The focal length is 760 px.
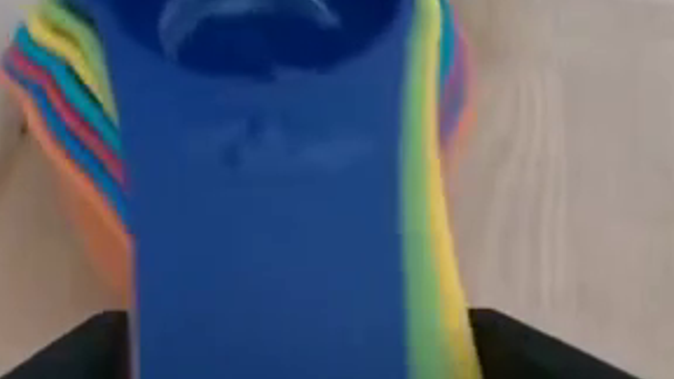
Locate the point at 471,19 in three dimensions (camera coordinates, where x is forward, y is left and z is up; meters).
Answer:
(0.238, -0.039, 0.051)

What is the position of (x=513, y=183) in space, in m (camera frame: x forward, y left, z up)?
(0.199, -0.043, 0.001)

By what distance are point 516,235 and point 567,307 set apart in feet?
0.069

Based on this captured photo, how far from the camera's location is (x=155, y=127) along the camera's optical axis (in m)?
0.107

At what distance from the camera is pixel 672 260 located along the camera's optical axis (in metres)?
0.189

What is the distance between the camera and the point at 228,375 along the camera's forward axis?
90 mm

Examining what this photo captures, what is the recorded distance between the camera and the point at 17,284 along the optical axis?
0.162m

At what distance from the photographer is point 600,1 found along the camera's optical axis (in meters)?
0.251

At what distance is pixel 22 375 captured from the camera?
0.078 m

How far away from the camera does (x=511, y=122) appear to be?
0.698 ft

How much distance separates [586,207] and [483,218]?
27mm

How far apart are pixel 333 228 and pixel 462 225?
9.3 cm

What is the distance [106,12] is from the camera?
12.3cm

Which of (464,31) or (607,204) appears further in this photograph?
(464,31)

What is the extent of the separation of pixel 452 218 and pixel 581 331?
0.125ft

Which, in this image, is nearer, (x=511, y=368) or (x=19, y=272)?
(x=511, y=368)

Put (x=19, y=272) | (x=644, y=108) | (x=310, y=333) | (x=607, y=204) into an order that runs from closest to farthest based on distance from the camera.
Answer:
(x=310, y=333)
(x=19, y=272)
(x=607, y=204)
(x=644, y=108)

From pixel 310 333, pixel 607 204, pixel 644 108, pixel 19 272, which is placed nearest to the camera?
pixel 310 333

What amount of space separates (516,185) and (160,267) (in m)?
0.123

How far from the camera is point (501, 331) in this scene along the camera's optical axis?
0.327ft

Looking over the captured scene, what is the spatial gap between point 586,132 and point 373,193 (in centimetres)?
12.6

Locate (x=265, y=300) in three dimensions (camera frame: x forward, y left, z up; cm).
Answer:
(9.4, 0.9, -1.4)
